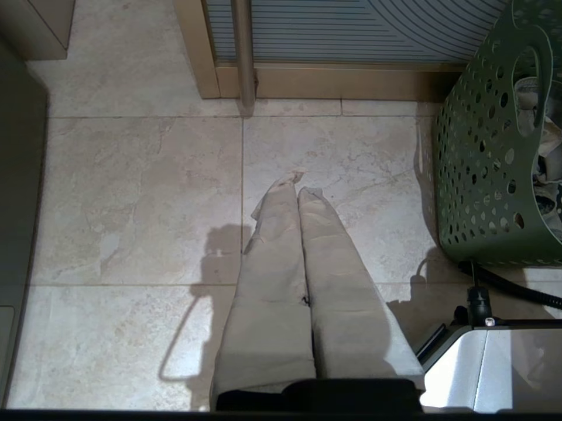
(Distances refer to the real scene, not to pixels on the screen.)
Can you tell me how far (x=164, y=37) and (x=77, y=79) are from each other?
20.8 cm

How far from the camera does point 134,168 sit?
75.3 centimetres

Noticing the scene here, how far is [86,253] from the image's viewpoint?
70.3 centimetres

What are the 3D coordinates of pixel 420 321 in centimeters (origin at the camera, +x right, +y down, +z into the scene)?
(24.9, 20.0, 69.7)

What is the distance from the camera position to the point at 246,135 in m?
0.79

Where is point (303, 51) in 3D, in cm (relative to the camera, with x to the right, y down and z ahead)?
(3.8, -27.3, 66.3)

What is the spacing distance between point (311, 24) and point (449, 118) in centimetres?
28.0

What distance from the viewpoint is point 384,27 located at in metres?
0.63

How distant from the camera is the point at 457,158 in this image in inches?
24.37

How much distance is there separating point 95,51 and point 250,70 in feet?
1.34

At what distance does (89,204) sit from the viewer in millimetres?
727

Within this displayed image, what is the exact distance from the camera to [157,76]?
2.655 feet

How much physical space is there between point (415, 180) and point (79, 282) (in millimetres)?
676

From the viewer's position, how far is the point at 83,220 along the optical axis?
718 millimetres

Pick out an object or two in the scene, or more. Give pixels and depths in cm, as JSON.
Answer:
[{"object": "basket", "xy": [477, 176], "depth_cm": 54.7}, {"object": "clothes", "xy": [559, 147], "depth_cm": 72.5}]
